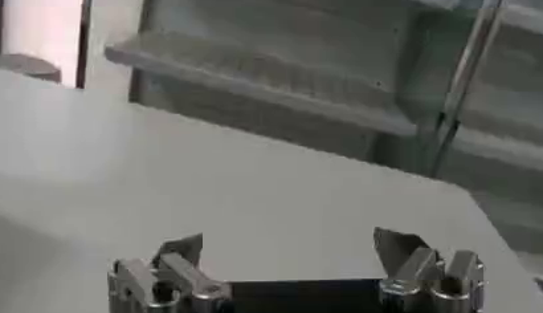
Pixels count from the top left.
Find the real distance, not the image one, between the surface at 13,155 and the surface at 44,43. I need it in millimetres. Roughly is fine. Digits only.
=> 1578
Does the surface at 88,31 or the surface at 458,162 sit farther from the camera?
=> surface at 458,162
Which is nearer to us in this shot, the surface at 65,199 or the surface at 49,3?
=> surface at 65,199
